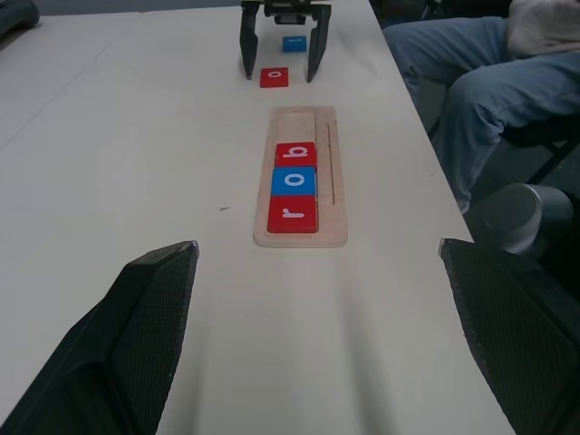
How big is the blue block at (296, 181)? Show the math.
Actual size ~ 3.0 cm
Edges: (272, 181), (315, 181)
Apparent size = 315 - 272 = 43 px
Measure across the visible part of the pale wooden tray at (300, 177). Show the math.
Actual size ~ 5.7 cm
Edges: (261, 177), (342, 177)
Apparent size = 342 - 261 = 81 px
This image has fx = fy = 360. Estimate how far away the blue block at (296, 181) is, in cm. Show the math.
Depth = focal length * actual size / apparent size = 360 * 3.0 / 43 = 25.1 cm
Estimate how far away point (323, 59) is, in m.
0.395
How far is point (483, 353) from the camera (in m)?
0.083
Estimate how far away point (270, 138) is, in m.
0.291
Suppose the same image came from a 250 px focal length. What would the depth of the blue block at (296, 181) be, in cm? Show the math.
Depth = focal length * actual size / apparent size = 250 * 3.0 / 43 = 17.4 cm
